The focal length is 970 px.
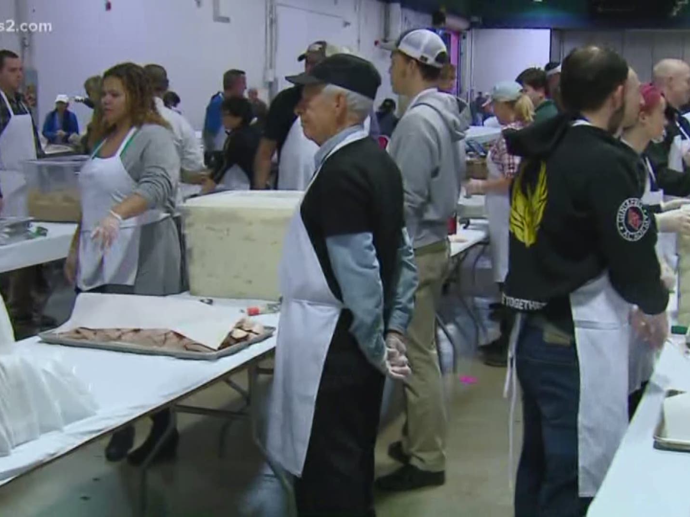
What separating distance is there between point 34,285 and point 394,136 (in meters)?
3.31

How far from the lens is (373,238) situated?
2132mm

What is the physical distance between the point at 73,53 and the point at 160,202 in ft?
12.1

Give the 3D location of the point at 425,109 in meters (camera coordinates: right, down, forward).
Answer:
(0.24, -0.45, 2.93)

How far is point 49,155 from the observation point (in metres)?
5.40

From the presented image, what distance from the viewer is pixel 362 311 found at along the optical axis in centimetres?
205

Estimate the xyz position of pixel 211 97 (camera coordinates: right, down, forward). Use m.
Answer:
(-1.10, -1.33, 8.03)

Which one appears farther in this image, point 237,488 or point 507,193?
point 507,193

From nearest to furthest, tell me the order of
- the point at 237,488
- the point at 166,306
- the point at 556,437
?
the point at 556,437 → the point at 166,306 → the point at 237,488

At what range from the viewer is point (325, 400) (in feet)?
7.03

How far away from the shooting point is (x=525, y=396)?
6.93ft

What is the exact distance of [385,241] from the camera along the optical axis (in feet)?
7.08

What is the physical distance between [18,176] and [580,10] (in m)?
13.2

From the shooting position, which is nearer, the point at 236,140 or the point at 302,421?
the point at 302,421

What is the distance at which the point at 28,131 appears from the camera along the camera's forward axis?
4.85 meters

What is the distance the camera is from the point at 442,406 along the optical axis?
3.13 m

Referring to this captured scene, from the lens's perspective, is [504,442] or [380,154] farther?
[504,442]

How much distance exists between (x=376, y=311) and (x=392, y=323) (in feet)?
0.58

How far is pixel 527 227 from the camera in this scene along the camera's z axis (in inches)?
79.7

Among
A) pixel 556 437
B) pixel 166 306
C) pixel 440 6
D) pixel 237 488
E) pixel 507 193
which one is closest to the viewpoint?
pixel 556 437

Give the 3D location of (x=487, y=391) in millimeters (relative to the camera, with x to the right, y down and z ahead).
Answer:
(626, 588, 4273)

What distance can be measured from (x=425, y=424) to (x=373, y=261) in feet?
3.92

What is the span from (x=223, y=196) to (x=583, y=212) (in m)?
1.46
